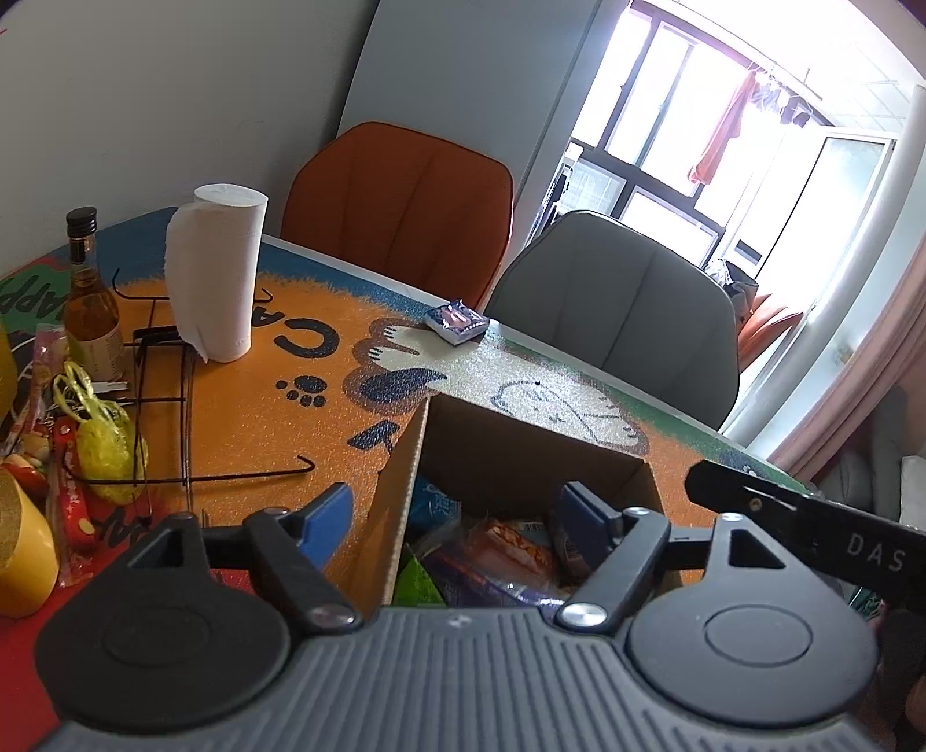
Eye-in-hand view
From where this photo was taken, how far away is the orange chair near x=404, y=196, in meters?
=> About 0.826 m
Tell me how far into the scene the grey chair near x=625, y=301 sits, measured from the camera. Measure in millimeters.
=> About 713 mm
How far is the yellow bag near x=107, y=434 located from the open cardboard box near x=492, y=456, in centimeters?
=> About 25.2 cm
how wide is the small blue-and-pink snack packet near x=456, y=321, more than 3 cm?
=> Yes
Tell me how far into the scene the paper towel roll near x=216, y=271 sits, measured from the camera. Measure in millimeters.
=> About 281 mm
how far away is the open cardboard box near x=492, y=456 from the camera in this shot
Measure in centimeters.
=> About 26.9 cm
